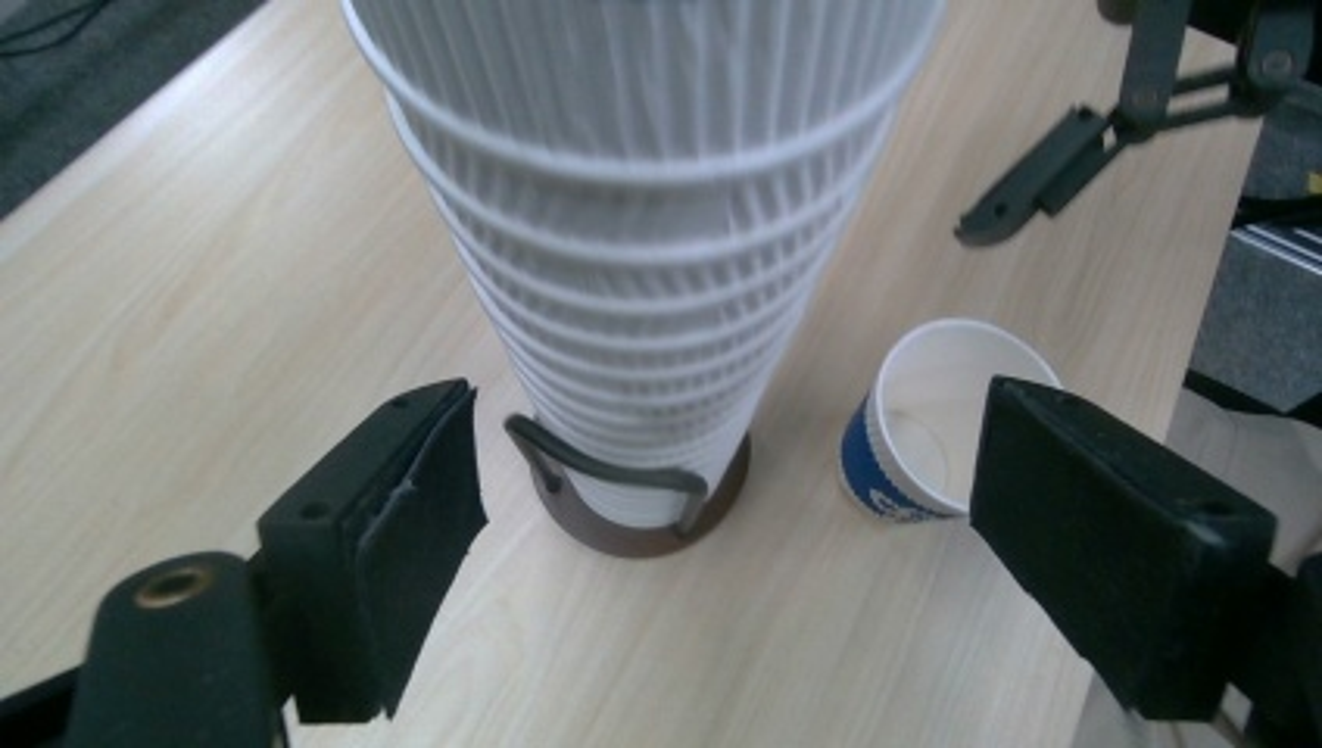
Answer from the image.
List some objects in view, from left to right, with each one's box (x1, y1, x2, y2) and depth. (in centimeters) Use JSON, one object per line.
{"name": "brown cup holder", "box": [505, 415, 751, 558], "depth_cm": 21.3}
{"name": "blue and white paper cup", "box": [839, 318, 1060, 524], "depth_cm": 34.4}

